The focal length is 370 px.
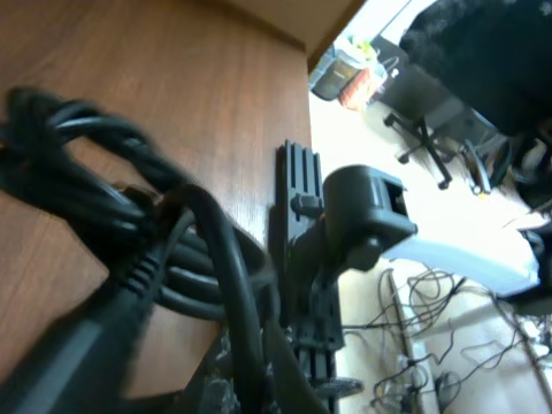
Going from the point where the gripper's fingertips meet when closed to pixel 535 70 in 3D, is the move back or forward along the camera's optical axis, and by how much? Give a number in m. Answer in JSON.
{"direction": "forward", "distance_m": 0.089}

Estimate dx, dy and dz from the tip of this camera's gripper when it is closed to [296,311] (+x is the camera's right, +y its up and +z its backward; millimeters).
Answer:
(26, -75, -298)

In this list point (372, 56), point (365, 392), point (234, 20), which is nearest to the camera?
point (234, 20)

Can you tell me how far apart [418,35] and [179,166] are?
1.150ft

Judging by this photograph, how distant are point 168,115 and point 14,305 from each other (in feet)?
0.962

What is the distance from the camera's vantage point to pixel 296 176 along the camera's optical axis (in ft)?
1.729

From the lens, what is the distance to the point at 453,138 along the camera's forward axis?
2.858 m

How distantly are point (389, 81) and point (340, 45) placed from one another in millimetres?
597

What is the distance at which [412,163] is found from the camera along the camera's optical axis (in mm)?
2702

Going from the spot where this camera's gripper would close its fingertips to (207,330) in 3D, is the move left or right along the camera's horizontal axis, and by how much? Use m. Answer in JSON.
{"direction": "left", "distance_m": 0.062}

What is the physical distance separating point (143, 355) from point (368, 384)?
1.399 m

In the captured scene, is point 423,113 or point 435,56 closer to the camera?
point 435,56

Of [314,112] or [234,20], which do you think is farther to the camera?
[314,112]

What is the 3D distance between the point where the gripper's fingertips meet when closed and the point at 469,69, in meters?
0.178

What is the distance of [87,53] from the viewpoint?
0.477m

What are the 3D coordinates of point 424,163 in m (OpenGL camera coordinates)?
(1.090, 0.317, -2.797)

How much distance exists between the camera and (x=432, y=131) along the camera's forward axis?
284.1 centimetres

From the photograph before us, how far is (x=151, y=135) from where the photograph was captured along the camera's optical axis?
45.9cm

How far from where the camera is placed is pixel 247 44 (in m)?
0.690

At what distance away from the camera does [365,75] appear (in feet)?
7.820

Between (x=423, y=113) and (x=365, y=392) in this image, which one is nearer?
(x=365, y=392)

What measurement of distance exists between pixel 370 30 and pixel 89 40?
228.5 centimetres

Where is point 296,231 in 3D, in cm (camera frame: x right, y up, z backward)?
(2.4, -3.0, -45.6)

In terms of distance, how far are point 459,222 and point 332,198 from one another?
141mm

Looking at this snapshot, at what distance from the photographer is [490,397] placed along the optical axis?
5.888 feet

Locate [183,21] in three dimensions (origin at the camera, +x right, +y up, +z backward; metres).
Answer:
(-0.158, 0.316, -0.625)

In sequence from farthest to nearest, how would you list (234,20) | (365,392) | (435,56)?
(365,392) → (234,20) → (435,56)
